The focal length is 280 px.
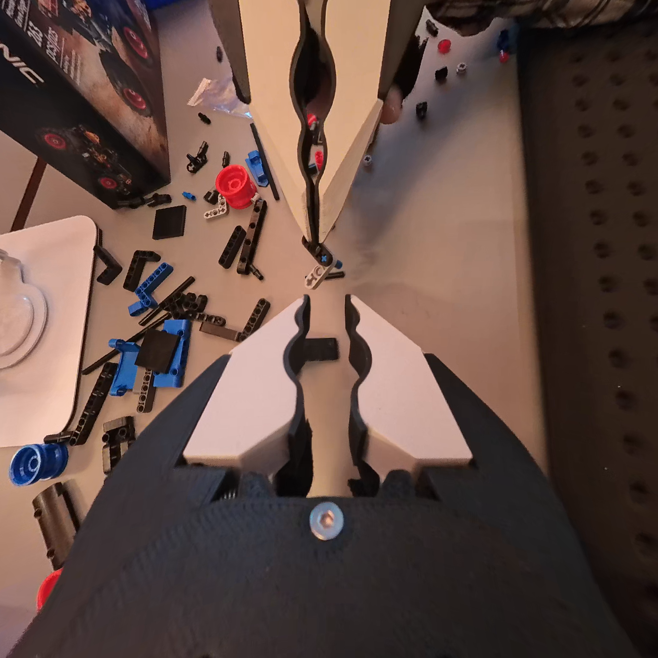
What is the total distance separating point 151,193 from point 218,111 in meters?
0.112

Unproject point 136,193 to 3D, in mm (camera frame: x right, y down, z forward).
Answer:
(-195, -137, 279)

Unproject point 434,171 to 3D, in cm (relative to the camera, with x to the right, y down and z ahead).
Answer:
(8.6, -12.9, 22.6)

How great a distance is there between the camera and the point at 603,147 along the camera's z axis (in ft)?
0.594

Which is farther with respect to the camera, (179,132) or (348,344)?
(179,132)

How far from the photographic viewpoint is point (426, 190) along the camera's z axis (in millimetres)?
223

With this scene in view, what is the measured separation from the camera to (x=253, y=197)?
253 mm

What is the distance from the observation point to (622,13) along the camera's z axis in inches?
7.50

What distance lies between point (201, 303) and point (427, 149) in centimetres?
23.0

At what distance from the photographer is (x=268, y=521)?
4.9 centimetres

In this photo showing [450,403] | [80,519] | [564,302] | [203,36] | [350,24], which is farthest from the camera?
[203,36]

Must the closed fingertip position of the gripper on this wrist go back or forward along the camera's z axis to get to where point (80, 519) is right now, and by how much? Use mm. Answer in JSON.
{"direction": "forward", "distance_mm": 66}

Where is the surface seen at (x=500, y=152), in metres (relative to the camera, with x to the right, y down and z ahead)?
(0.135, -0.139, 0.218)

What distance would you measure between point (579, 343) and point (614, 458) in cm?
6.1

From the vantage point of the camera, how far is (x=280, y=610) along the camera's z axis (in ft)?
0.130

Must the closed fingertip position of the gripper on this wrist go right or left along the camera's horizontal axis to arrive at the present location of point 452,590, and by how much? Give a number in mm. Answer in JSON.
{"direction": "right", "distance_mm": 18}

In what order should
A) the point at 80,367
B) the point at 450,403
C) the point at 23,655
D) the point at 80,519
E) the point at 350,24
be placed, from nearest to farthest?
the point at 23,655 < the point at 450,403 < the point at 350,24 < the point at 80,519 < the point at 80,367

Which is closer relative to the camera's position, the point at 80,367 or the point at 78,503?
the point at 78,503

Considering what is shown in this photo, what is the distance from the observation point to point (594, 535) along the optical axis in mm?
139

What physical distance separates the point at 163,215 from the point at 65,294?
12.4 centimetres

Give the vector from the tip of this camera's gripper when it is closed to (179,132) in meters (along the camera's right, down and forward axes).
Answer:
(-0.161, -0.195, 0.145)

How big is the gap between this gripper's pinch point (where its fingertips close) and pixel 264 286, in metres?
0.101

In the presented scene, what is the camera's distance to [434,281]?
205 mm

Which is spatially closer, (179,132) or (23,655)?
(23,655)

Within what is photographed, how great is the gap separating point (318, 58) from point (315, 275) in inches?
4.20

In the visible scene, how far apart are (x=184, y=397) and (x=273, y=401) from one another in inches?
1.01

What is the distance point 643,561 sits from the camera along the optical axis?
0.428 feet
